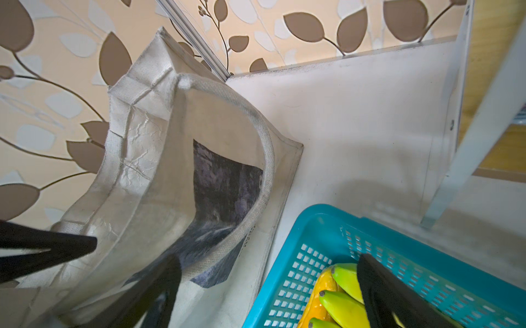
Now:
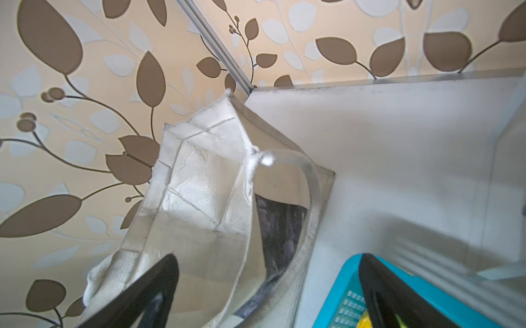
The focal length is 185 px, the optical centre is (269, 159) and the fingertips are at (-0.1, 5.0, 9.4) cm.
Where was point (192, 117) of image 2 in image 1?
[131, 69]
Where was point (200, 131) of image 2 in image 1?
[147, 90]
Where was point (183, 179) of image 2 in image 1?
[139, 151]
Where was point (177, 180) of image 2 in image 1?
[132, 153]
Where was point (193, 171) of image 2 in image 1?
[149, 142]
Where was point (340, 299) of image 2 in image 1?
[293, 250]
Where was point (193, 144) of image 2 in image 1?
[144, 110]
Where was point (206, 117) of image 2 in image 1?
[147, 68]
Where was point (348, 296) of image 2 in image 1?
[302, 249]
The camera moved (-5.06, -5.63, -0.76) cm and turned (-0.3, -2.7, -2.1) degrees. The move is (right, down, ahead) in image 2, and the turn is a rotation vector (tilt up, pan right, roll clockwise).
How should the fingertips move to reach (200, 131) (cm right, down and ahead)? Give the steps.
Same point in image 1: (147, 90)
Lens distortion: small
With the camera's turn undone = (147, 90) rotated by (0.3, 2.7, 2.1) degrees = (161, 87)
Parallax in y = 87 − 131 = -44 px
Pixels from centre = 87 − 159 = -72 px
Depth = (focal length × move down − pixels from centre × move ahead) ÷ parallax = (185 × (-5.63) − (-72) × (-0.76)) ÷ (-44) = (-1041.55 − 54.72) ÷ (-44) = -1096.27 ÷ (-44) = 24.9 cm
Right of the camera ≈ -9.2 cm
Down from the camera ≈ -3.5 cm
From the fingertips = (right, down, depth) − fingertips = (-9.2, -3.5, 24.9) − (-0.1, 5.0, 9.4) = (-9.1, -8.5, 15.5) cm
If I closed now, would that point be between the fingertips? no
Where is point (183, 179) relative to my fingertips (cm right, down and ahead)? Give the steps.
Same point in image 1: (139, 151)
Lens distortion: small
With the camera's turn undone = (139, 151) rotated by (0.3, 2.7, 2.1) degrees = (152, 146)
Parallax in y = 146 − 179 = -33 px
Pixels from centre = 146 − 159 = -13 px
Depth = (focal length × move down − pixels from centre × move ahead) ÷ parallax = (185 × (-5.63) − (-13) × (-0.76)) ÷ (-33) = (-1041.55 − 9.88) ÷ (-33) = -1051.43 ÷ (-33) = 31.9 cm
Right of the camera ≈ -14.8 cm
Down from the camera ≈ 3.2 cm
From the fingertips = (right, down, depth) − fingertips = (-14.8, 3.2, 31.9) − (-0.1, 5.0, 9.4) = (-14.7, -1.8, 22.5) cm
If I closed now, would that point be between the fingertips? no
